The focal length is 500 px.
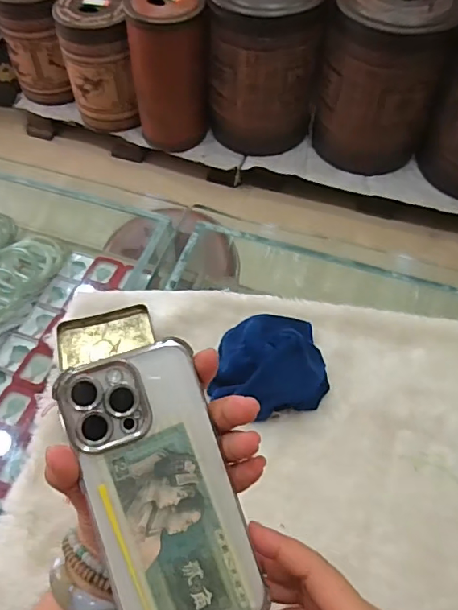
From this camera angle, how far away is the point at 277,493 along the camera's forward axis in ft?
1.642

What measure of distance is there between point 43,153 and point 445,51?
163.3 centimetres

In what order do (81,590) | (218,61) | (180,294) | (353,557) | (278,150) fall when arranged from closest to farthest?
(81,590)
(353,557)
(180,294)
(218,61)
(278,150)

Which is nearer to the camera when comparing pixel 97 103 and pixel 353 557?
pixel 353 557

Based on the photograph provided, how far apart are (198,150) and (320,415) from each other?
1.603 meters

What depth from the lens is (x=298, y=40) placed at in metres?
1.583

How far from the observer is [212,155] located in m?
1.947

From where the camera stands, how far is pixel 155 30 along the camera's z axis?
5.387 ft

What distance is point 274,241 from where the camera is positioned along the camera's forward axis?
721 millimetres

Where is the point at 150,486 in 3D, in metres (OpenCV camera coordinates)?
(-0.043, 0.099, 0.271)

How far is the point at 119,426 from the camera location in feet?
0.890

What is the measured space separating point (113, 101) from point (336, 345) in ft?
5.341

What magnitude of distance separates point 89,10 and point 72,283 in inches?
52.68

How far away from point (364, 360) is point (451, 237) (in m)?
1.485

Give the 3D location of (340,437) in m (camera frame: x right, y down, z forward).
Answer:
(0.118, 0.141, 0.536)

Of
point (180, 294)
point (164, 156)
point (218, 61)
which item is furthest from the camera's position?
point (164, 156)

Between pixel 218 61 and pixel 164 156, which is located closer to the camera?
pixel 218 61

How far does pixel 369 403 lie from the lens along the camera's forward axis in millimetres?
558

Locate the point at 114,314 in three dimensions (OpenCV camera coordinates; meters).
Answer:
(-0.141, 0.012, 0.615)

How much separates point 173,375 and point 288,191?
67.59 inches

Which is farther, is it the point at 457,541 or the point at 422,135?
the point at 422,135

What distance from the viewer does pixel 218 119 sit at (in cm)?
181.4

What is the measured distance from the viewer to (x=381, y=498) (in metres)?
0.508
